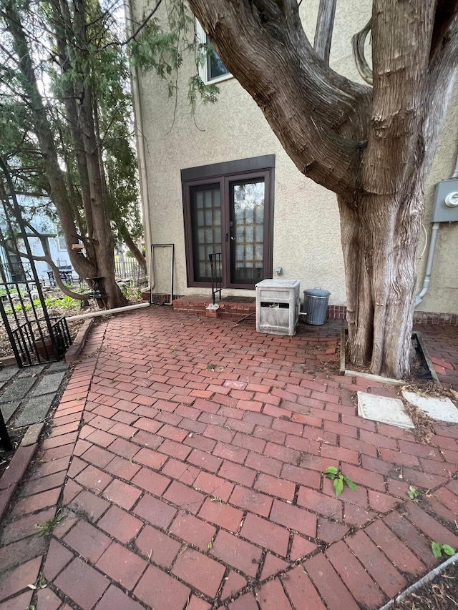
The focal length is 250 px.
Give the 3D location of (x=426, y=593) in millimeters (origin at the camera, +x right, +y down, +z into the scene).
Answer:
(716, 1046, 916)

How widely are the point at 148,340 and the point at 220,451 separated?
87.4 inches

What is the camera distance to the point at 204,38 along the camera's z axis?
15.1 feet

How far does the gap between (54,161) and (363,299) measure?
5264mm

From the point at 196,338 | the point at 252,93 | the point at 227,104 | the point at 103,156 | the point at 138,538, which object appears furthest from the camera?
the point at 103,156

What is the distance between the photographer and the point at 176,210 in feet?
16.9

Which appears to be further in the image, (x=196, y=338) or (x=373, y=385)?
(x=196, y=338)

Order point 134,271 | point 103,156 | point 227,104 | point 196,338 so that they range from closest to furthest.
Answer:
point 196,338 < point 227,104 < point 103,156 < point 134,271

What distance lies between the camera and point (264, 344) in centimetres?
319

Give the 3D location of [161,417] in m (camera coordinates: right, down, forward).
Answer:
(-0.51, 0.84, 1.90)

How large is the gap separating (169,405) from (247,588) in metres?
1.25

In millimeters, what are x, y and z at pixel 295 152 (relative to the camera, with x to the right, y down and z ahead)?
(500, -1139, 1892)

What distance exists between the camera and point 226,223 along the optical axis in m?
4.71

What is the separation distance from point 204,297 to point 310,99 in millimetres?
3607

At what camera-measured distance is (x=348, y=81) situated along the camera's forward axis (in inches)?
75.5

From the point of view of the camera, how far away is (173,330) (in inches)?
152

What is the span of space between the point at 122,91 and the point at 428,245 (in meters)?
5.46

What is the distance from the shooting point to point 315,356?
279cm

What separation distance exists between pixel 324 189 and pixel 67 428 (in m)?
4.27

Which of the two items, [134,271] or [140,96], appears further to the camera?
[134,271]

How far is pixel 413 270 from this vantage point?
2.15 m

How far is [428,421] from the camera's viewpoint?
1767 millimetres
